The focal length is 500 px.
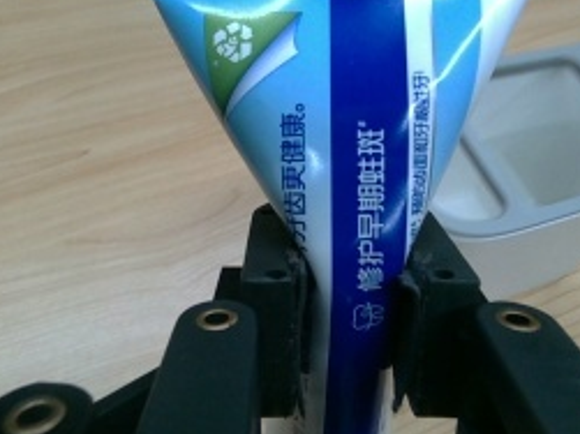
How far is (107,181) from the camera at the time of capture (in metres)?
0.292

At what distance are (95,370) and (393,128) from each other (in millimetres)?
210

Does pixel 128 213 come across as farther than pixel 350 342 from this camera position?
Yes

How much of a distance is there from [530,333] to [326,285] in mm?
31

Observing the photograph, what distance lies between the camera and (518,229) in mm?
169

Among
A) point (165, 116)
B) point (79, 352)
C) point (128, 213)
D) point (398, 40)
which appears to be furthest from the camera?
point (165, 116)

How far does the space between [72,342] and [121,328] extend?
0.023 meters

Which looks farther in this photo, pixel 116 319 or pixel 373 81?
pixel 116 319

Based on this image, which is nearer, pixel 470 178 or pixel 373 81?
pixel 373 81

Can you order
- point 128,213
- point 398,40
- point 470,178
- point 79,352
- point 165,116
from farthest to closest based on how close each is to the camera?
point 165,116 > point 128,213 > point 79,352 > point 470,178 > point 398,40

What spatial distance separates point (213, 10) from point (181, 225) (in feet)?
0.709

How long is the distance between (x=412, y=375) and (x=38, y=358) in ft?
0.693

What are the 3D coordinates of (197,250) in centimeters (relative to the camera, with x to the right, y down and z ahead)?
(-5.1, 1.8, 27.5)

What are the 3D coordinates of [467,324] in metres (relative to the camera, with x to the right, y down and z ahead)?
(0.027, 0.016, 0.076)

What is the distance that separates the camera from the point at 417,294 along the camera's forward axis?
7.8cm

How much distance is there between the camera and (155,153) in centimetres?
30.6

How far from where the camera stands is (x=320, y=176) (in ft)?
0.263

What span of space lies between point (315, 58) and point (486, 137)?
15.0 cm

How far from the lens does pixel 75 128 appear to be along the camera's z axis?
1.012 feet

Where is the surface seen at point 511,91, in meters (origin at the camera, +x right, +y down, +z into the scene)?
(0.093, -0.053, 0.209)

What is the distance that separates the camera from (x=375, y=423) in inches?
3.68

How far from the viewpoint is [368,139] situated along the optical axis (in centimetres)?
7.8

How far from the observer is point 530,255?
207 millimetres
